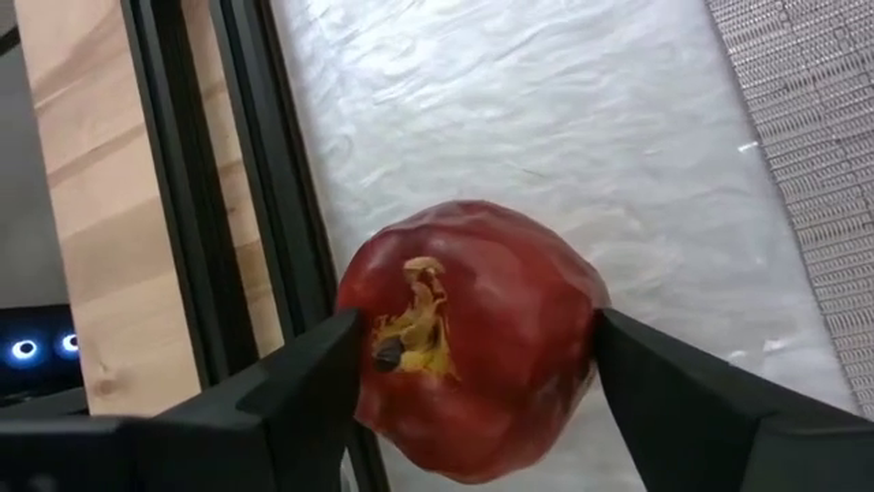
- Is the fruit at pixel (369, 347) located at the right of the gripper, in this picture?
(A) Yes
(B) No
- B
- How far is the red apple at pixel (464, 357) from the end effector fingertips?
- 18 millimeters
